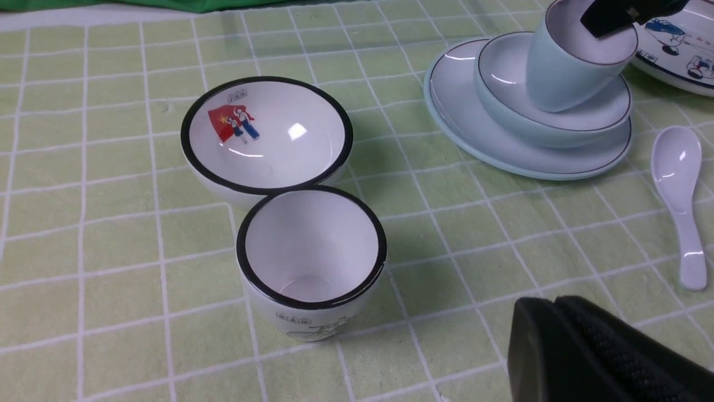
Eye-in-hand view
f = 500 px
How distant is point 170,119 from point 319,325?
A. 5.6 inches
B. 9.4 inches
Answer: B.
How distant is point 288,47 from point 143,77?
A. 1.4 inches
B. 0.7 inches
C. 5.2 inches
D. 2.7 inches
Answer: C.
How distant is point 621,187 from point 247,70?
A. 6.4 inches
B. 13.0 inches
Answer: B.
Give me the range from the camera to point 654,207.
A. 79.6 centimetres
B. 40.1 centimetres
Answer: B.
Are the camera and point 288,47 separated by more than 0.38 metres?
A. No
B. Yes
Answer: B.
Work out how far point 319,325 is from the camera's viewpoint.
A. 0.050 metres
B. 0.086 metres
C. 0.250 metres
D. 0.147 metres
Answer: C.
